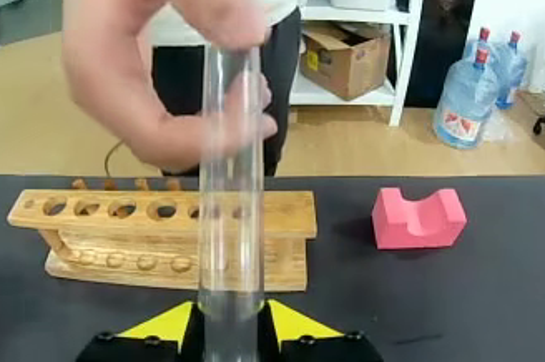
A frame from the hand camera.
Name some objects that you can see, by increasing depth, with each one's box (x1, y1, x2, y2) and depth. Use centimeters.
1. pink foam block: [372, 188, 467, 249]; 28.2 cm
2. wooden test tube rack: [8, 189, 317, 292]; 29.3 cm
3. large blue water bottle: [434, 43, 498, 149]; 126.3 cm
4. cardboard box: [299, 23, 390, 100]; 135.5 cm
5. large blue water bottle: [493, 32, 528, 110]; 144.2 cm
6. white metal shelf: [291, 71, 395, 106]; 154.4 cm

